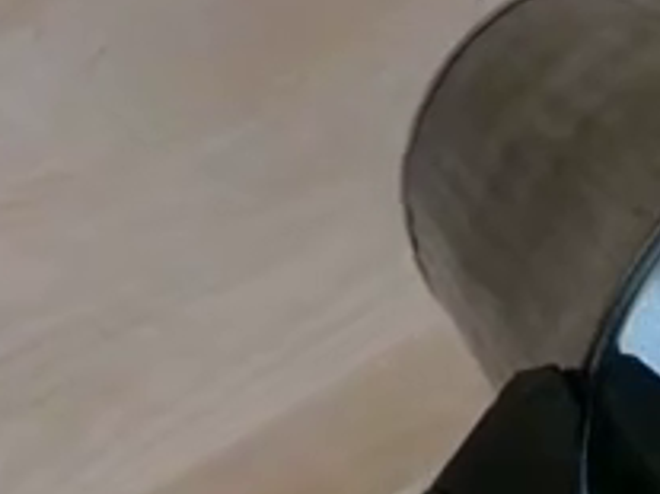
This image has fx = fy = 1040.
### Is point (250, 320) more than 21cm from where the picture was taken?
Yes

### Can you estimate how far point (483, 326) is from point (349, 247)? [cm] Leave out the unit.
15.6

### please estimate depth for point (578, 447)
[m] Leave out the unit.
0.081

